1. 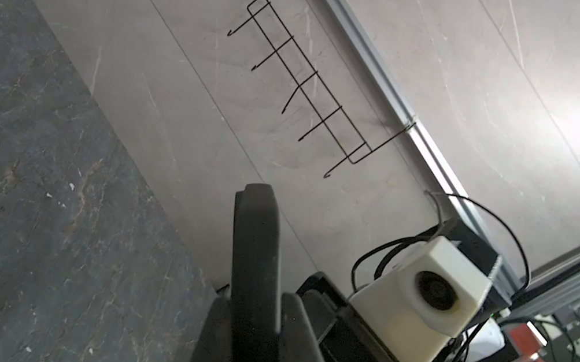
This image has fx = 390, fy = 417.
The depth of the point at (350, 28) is 67.1 cm.
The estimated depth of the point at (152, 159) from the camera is 78.1 cm.
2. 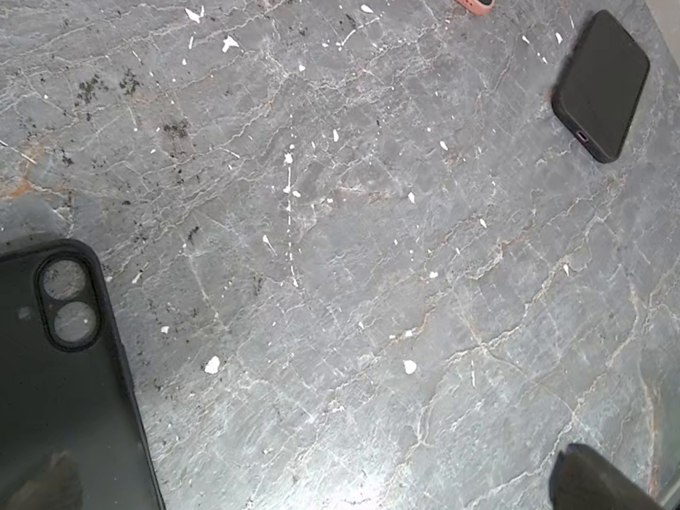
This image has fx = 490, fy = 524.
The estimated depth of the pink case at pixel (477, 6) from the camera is 38.1 cm.
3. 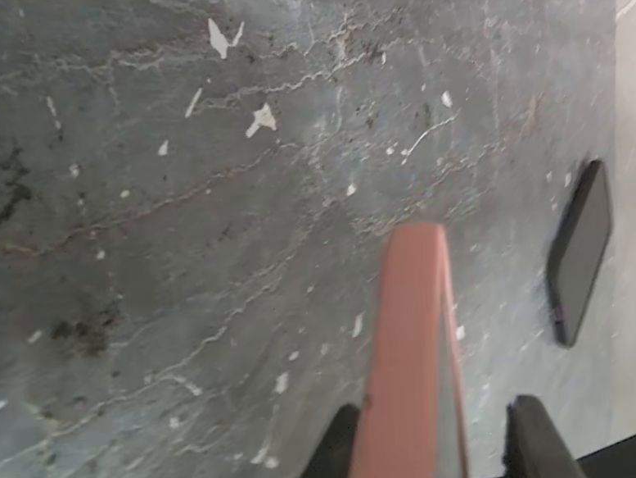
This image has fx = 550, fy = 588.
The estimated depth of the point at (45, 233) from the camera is 12.3 cm.
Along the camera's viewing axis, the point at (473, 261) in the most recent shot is 27.3 cm out.
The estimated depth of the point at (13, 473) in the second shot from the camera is 18.8 cm.
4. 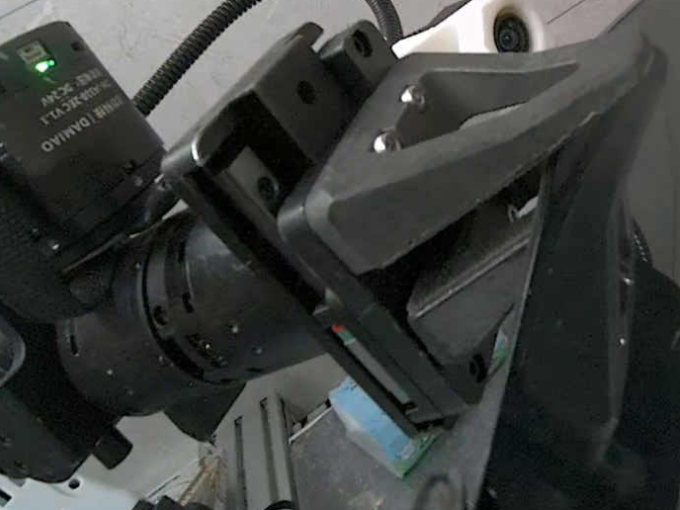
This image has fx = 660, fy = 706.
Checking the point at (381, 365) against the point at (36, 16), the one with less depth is the point at (381, 365).
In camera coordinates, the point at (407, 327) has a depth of 15.9 cm.
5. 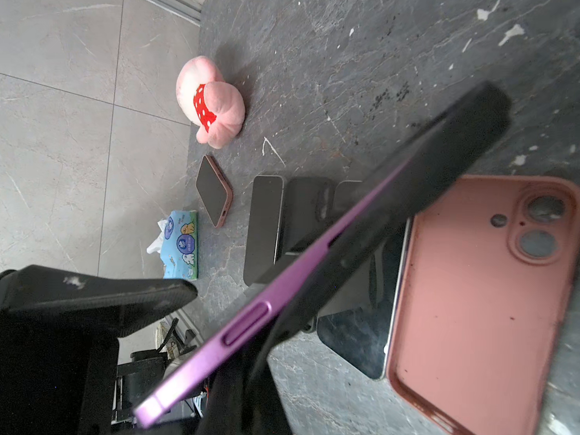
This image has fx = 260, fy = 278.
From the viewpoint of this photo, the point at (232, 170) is 44.2 cm away.
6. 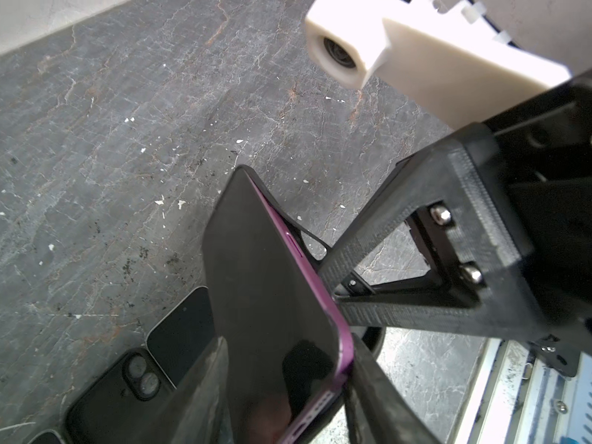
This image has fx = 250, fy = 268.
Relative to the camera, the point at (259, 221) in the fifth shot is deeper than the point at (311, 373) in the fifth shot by 8.1 cm.
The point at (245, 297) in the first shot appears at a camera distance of 7.9 cm.
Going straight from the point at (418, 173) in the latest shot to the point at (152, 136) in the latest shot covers 33.7 cm.
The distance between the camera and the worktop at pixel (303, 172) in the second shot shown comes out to 27.8 cm.
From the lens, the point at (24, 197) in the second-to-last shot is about 48.8 cm away.
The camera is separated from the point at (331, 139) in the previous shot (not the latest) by 28.1 cm.
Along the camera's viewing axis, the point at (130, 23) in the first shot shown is 70.9 cm out.
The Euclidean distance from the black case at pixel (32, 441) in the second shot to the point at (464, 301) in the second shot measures 23.6 cm.
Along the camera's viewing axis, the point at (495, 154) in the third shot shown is 28.5 cm out.
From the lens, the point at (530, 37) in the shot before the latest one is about 17.6 cm away.
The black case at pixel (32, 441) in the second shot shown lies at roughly 19.2 cm from the camera.
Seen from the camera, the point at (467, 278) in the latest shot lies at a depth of 8.3 cm.
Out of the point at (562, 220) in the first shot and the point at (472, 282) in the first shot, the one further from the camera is the point at (562, 220) in the first shot.
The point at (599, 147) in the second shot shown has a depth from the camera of 40.8 cm.
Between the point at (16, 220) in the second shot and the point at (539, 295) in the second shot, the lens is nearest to the point at (16, 220) in the second shot.
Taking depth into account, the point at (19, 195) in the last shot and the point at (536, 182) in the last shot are 42.0 cm apart.
